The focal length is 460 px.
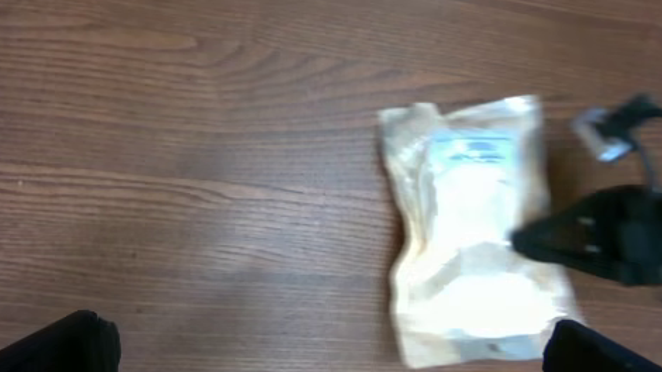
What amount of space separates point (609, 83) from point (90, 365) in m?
0.544

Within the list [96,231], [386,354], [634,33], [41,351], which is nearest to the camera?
[41,351]

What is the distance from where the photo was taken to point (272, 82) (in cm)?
39.7

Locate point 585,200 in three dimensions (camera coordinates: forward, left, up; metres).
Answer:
(0.344, -0.191, -0.011)

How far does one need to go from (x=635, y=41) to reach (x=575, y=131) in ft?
0.469

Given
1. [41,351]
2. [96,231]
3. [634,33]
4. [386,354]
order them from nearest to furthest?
[41,351] < [96,231] < [386,354] < [634,33]

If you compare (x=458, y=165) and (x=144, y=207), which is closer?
(x=144, y=207)

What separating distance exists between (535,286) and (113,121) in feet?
1.273

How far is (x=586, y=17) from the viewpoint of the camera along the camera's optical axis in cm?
49.1

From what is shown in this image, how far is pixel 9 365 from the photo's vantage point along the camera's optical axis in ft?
0.227

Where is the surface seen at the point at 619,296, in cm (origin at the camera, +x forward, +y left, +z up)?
(45.1, -28.3, -10.9)

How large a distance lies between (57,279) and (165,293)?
0.256 ft

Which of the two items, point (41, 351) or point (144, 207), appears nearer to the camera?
point (41, 351)

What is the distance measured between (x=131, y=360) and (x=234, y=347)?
76mm

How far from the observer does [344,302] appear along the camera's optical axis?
385 millimetres

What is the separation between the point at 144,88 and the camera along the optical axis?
0.370 m

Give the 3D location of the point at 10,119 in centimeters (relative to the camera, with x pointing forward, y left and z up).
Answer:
(34.3, 24.5, 5.1)

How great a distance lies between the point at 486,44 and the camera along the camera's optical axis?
1.493ft

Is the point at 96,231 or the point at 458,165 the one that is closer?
the point at 96,231

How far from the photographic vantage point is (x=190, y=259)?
1.181ft

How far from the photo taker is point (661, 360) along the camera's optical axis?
1.482 feet

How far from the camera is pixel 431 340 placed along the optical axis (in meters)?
0.386

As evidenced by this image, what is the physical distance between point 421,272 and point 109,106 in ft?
0.945
